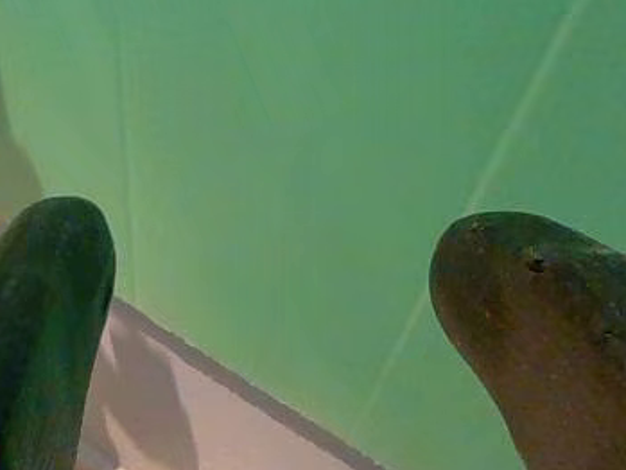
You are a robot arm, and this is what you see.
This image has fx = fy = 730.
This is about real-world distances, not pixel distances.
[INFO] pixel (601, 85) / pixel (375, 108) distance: 57 millimeters
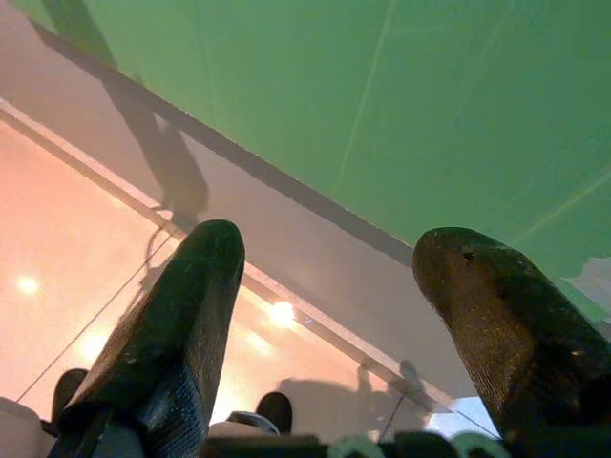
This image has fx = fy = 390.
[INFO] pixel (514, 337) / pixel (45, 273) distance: 868 millimeters
